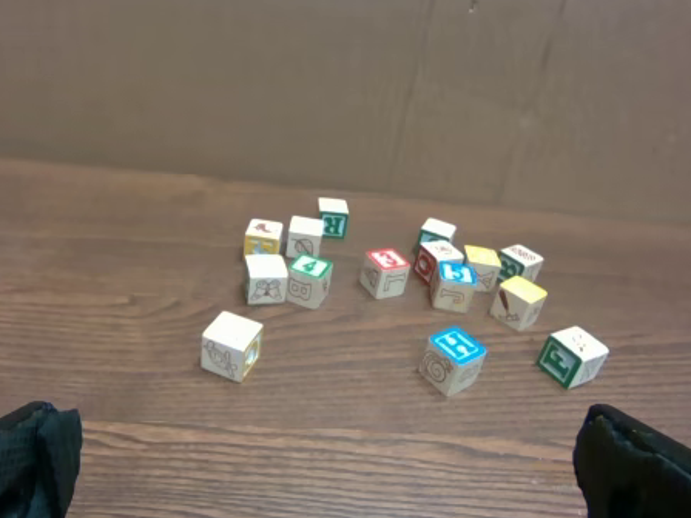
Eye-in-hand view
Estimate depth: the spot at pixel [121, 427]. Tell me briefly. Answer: Roughly 27.8 cm from the viewpoint.
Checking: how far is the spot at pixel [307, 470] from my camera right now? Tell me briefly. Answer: Roughly 27.8 cm from the viewpoint.
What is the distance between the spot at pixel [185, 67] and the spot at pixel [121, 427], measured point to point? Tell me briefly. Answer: About 41.3 cm.
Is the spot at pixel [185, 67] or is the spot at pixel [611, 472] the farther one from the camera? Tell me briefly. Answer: The spot at pixel [185, 67] is further away.
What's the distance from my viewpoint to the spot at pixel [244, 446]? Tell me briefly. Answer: It's 28.4 cm away.
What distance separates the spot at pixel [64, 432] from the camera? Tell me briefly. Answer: 9.3 cm or so.
